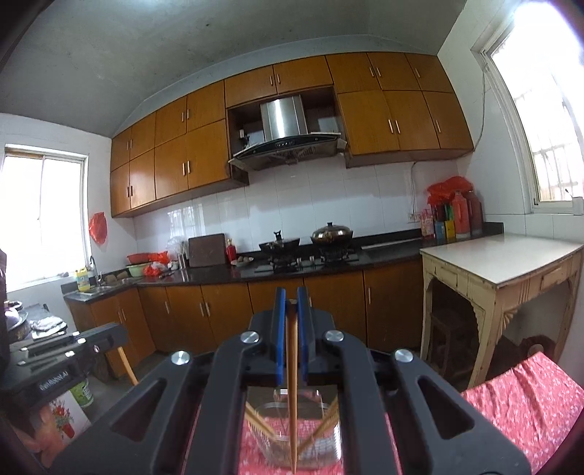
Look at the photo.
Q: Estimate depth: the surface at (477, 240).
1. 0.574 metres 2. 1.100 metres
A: 2.
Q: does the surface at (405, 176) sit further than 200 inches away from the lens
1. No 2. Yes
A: 1.
